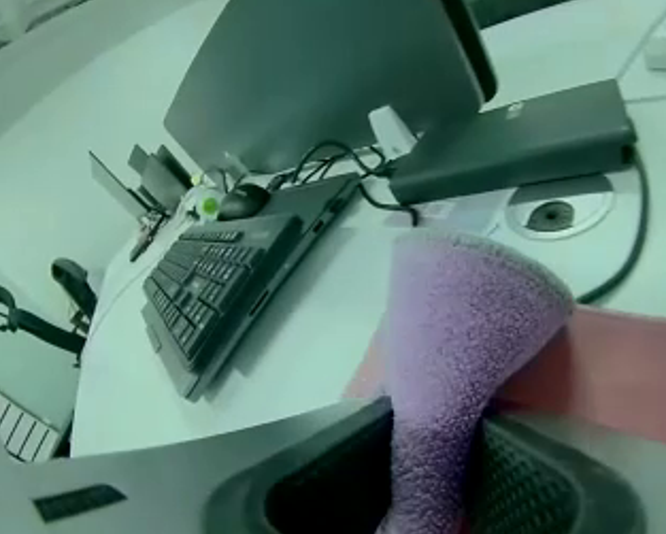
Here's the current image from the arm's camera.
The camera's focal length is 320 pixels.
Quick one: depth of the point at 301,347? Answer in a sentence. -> That's 227 millimetres.
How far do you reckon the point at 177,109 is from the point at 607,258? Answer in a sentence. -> I get 770 millimetres.
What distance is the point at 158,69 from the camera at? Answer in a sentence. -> It's about 3356 millimetres away.
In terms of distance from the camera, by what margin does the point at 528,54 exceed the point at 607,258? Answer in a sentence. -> Depth difference is 234 millimetres.
